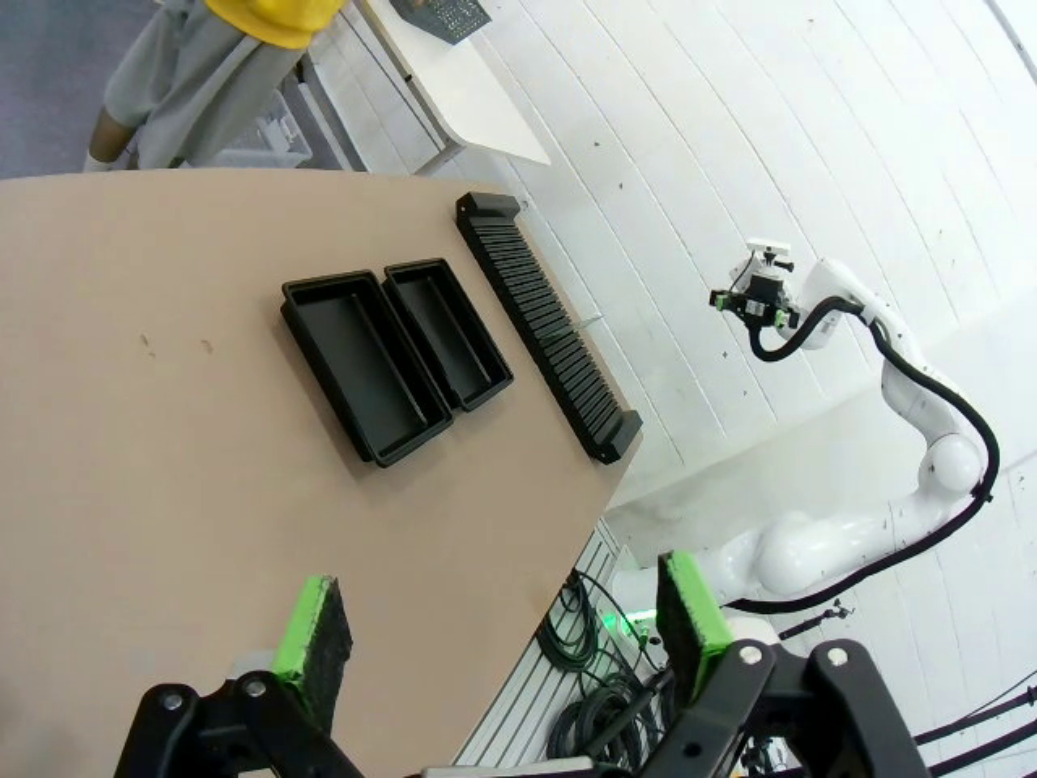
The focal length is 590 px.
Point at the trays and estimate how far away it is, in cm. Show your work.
Position in the image: (365, 368)
Edge pixels: (319, 277), (414, 449)
Apparent span = √((414 − 319)² + (449 − 277)²) = 196 px
True span ≈ 19.1 cm
Distance = focal length × true span / apparent span = 590 × 19.1 / 196 = 57.5 cm
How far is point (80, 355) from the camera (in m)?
0.332
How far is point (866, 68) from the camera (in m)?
1.516
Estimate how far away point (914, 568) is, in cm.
182.4
